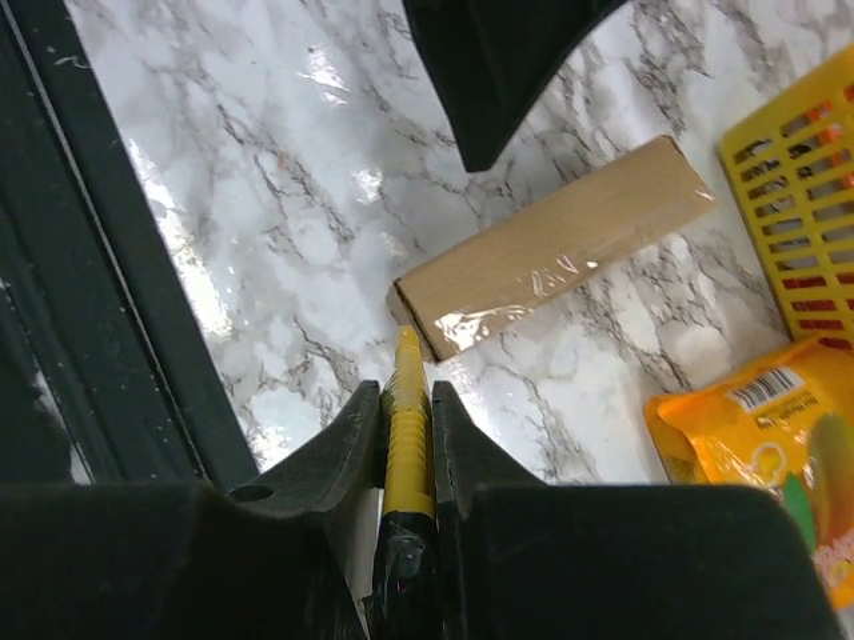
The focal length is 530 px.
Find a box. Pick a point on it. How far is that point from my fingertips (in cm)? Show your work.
Where the fingertips would meet: pixel (409, 392), depth ≈ 14.9 cm
Box: pixel (543, 252), depth ≈ 28.0 cm
Forward = object depth - fingertip depth = 28.0 - 14.9 = 13.1 cm
Right of the fingertips ≈ 6.6 cm
Down from the fingertips ≈ -5.7 cm
Straight-line distance = √(forward² + right² + down²) = √(13.1² + 6.6² + (-5.7)²) = 15.7 cm
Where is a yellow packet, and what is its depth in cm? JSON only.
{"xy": [771, 427], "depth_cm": 33.9}
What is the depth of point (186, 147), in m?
0.348
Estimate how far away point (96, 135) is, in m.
0.342
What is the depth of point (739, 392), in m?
0.351
